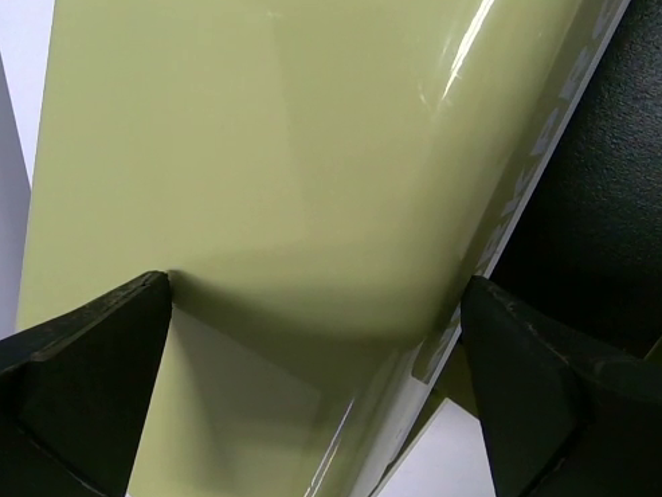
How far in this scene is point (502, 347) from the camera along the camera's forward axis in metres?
0.113

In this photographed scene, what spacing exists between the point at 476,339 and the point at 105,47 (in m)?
0.127

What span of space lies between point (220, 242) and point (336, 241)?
3.3cm

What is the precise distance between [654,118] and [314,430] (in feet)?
0.726

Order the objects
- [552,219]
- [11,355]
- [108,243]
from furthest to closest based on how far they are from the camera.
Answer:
1. [552,219]
2. [108,243]
3. [11,355]

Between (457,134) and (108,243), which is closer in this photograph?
(457,134)

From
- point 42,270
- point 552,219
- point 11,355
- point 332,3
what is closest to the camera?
point 11,355

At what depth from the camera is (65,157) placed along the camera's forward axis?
0.161 meters

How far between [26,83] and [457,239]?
0.528 m

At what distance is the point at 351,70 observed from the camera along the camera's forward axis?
0.109m

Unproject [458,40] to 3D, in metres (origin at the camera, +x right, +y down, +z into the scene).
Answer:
(0.024, -0.039, 0.098)

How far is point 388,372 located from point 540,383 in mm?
41

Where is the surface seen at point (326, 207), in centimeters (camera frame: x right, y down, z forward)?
(-0.1, -0.9, 11.9)

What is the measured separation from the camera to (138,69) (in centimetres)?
13.9

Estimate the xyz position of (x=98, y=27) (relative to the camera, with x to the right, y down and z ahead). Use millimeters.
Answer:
(-65, -62, 144)

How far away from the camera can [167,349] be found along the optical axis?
5.95 inches

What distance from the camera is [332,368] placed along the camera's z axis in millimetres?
129

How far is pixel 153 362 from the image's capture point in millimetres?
136

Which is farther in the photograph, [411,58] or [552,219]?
[552,219]

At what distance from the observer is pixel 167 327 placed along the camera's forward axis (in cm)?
14.4

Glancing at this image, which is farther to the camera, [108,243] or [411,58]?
[108,243]

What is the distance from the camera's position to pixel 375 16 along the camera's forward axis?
0.104 m
